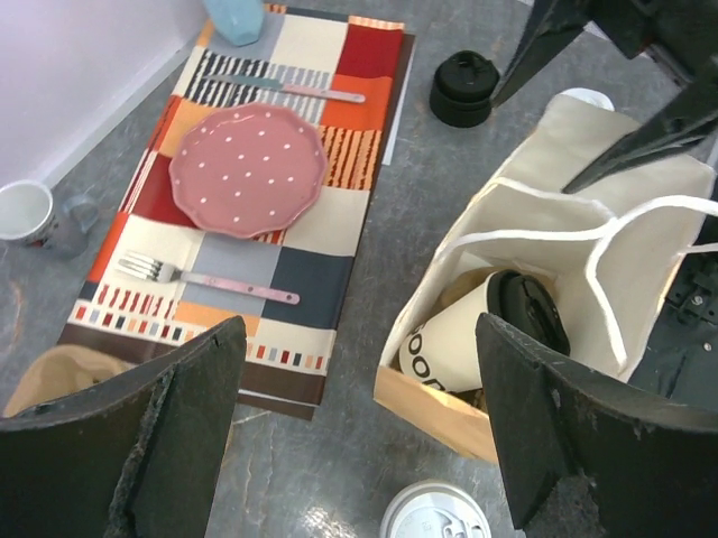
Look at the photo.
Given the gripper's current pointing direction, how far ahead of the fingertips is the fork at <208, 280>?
About 9.4 inches.
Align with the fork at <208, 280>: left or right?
Left.
